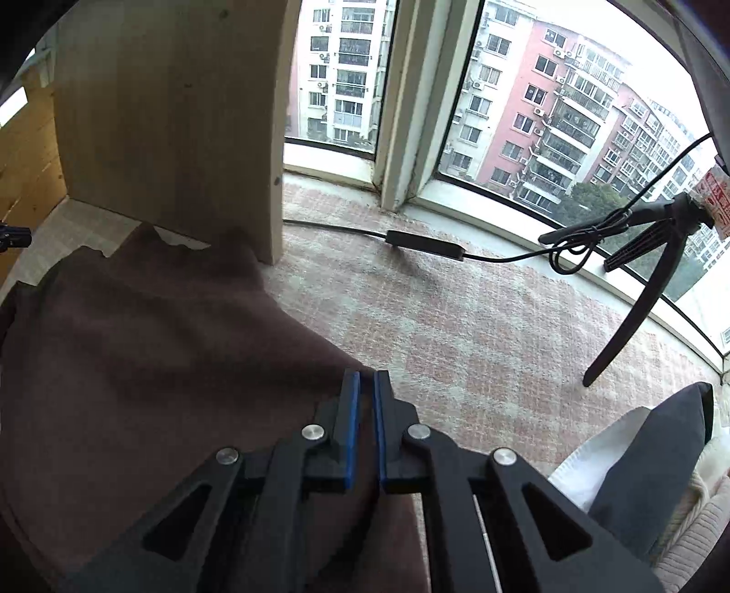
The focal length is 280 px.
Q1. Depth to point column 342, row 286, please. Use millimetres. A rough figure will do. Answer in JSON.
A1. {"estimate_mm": 261}

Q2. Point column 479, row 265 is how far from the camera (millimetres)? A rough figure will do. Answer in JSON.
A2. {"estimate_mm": 295}

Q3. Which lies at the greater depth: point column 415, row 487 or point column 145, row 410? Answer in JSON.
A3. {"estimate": "point column 145, row 410"}

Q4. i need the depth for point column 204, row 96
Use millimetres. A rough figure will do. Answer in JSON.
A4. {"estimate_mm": 130}

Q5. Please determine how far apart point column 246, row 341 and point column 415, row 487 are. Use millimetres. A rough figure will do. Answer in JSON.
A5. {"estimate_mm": 160}

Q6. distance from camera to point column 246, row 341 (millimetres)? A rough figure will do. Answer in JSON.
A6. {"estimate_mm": 188}

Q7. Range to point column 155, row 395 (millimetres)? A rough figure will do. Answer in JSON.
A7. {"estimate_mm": 161}

